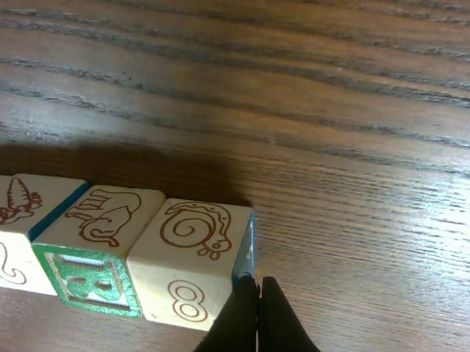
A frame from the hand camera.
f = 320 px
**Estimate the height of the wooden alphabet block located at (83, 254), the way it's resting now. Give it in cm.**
3.0 cm

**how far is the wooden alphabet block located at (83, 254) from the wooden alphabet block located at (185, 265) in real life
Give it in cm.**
3.0 cm

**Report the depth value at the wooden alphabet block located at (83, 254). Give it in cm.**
8.8 cm

